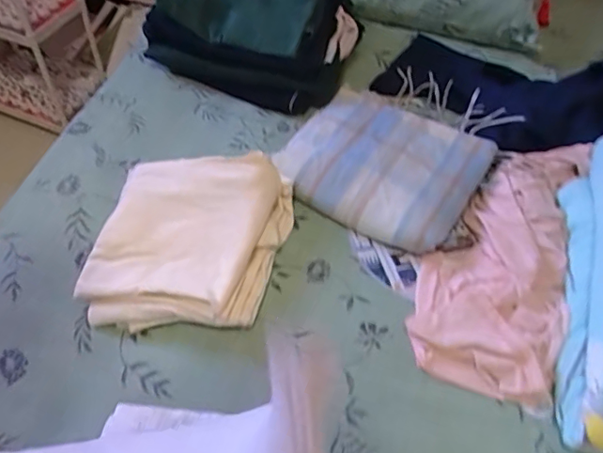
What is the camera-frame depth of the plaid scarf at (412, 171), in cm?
82.2
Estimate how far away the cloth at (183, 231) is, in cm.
66.9
